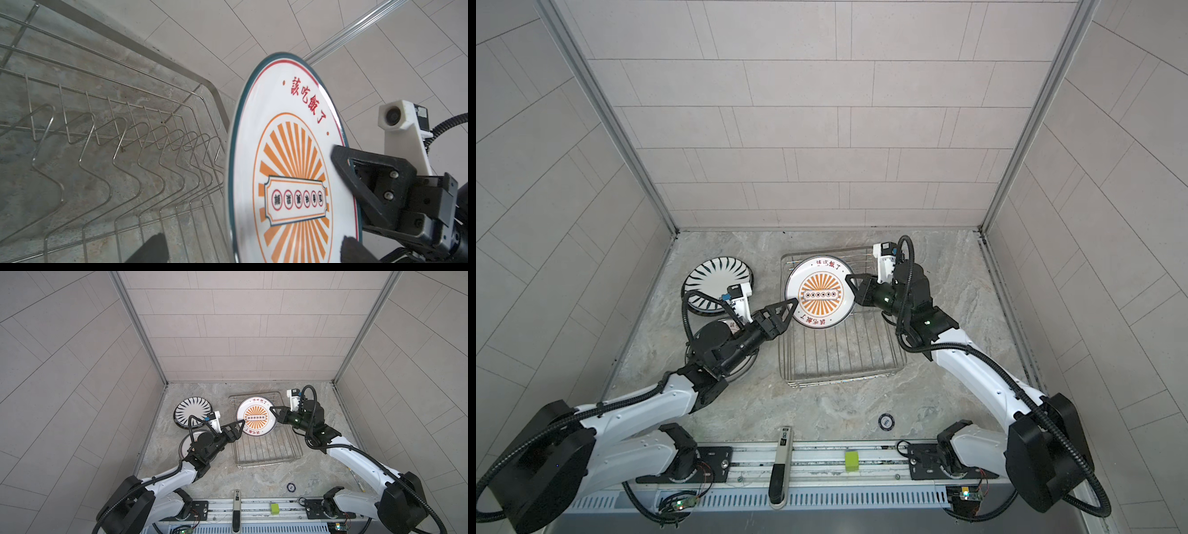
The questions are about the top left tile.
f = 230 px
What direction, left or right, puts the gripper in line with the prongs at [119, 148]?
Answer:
left
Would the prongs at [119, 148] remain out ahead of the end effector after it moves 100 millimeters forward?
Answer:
yes
